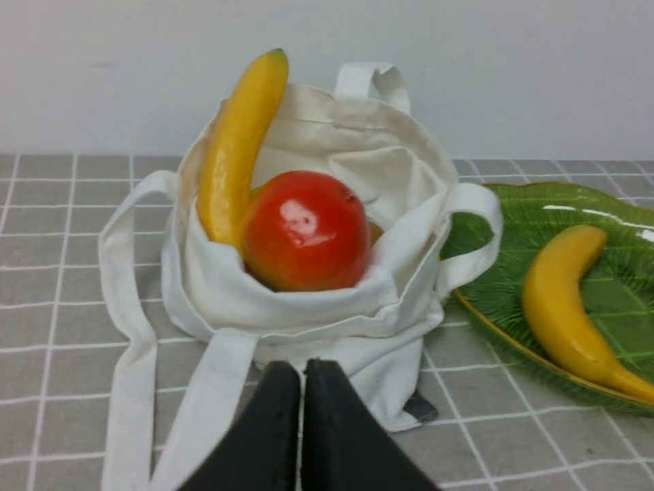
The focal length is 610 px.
Q1. So how far away from us is point (556, 149) in this picture? Tell me briefly.
A1. Point (556, 149) sits about 68.1 cm away.

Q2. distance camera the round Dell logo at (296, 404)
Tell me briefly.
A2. This photo doesn't show any round Dell logo.

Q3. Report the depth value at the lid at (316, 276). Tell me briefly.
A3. I can't see the lid here.

Q4. Say the depth of the bag at (330, 327). Tell me briefly.
A4. Estimated at 35.1 cm.

